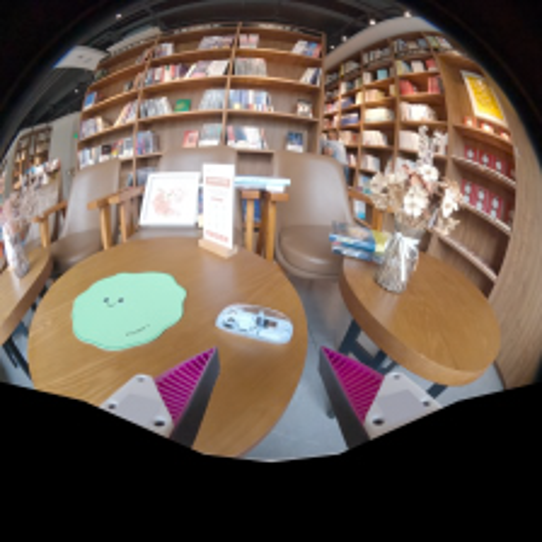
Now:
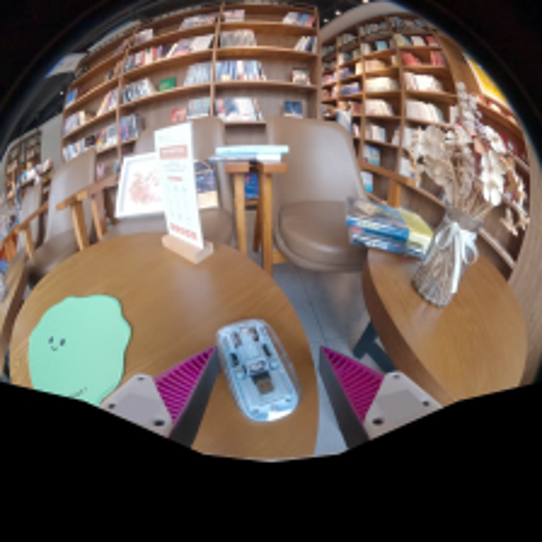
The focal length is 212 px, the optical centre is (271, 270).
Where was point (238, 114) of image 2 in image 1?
[246, 143]
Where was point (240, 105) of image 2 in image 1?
[248, 134]
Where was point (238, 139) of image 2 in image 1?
[245, 165]
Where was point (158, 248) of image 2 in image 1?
[195, 246]
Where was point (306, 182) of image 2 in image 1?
[302, 209]
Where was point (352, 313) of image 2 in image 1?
[339, 323]
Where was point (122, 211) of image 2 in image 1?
[145, 220]
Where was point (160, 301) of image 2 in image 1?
[205, 277]
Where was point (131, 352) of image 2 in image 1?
[187, 302]
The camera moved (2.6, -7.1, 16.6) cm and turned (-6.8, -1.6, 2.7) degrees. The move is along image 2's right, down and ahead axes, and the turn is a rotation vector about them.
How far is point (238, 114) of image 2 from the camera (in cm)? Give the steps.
Match in image 1: (246, 143)
Lens distortion: too large to triangulate
Estimated depth: about 136.1 cm
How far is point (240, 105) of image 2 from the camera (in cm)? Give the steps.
Match in image 1: (248, 134)
Lens distortion: too large to triangulate
Estimated depth: about 130.9 cm
